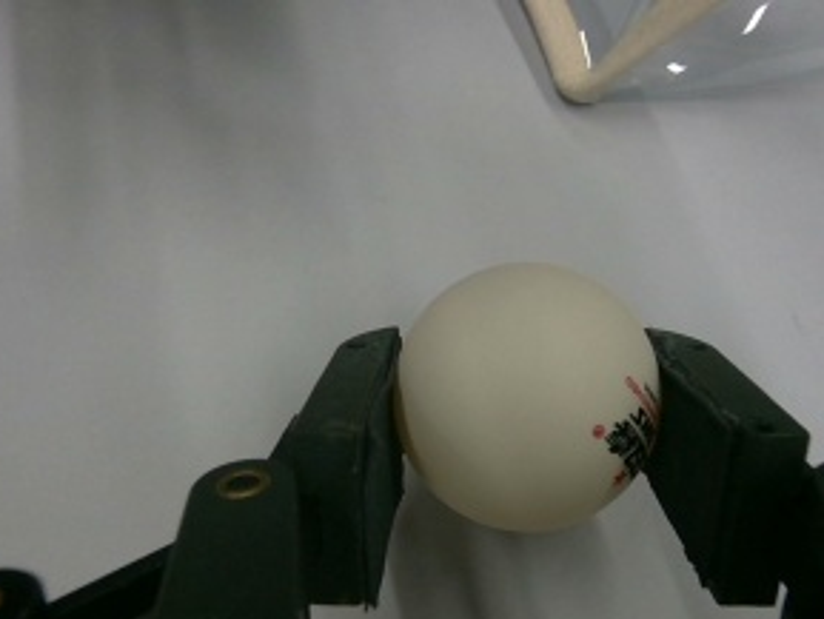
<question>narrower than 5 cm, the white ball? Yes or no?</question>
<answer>Yes</answer>
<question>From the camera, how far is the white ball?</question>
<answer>6.7 cm</answer>
